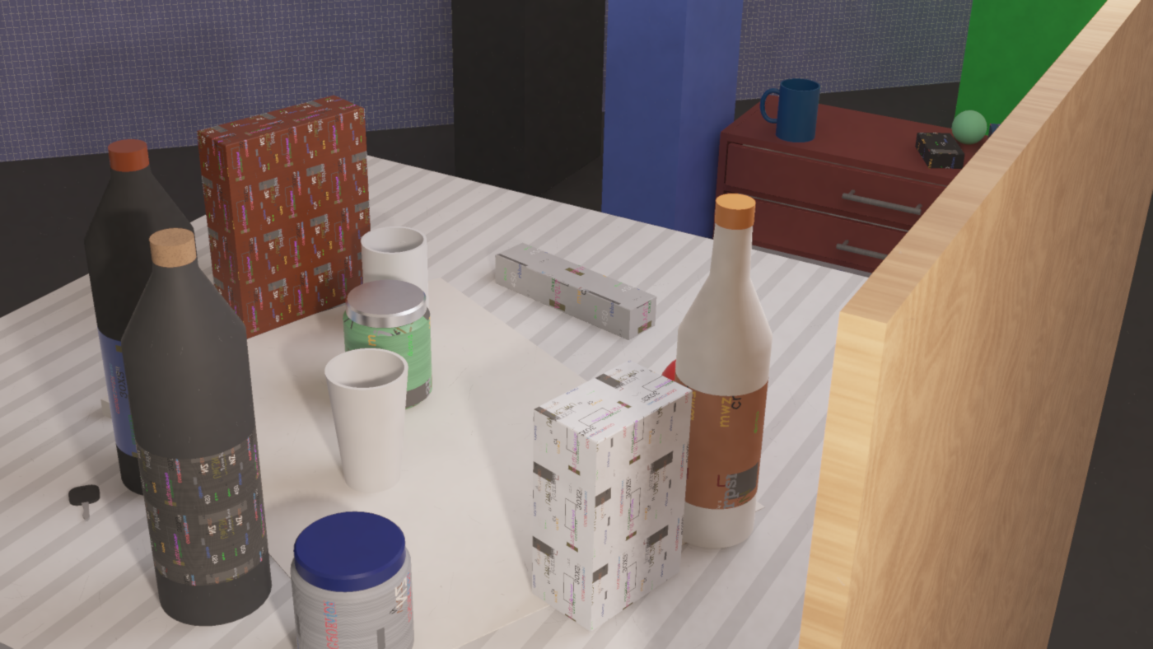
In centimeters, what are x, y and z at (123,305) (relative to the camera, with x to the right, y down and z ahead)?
(-36.8, -1.5, 115.7)

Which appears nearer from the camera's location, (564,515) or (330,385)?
(564,515)

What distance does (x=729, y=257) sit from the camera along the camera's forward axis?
43.15 inches

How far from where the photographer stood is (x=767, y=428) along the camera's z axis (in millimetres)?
1368

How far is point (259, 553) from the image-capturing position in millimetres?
1103

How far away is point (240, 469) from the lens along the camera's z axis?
1055mm

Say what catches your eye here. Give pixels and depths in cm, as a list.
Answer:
- box [576, 291]: 154.2 cm
- key [84, 497]: 124.0 cm

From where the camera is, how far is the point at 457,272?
165.2 cm

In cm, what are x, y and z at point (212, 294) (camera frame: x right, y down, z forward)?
(-25.8, -2.1, 100.9)

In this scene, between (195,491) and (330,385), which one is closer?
(195,491)

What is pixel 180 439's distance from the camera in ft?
3.343

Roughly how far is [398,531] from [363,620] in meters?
0.070

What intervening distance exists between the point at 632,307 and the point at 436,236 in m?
0.339

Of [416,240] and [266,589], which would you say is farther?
[416,240]

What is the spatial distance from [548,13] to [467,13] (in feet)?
0.689

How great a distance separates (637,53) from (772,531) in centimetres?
162.0

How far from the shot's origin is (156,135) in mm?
4160

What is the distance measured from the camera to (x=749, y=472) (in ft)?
3.852
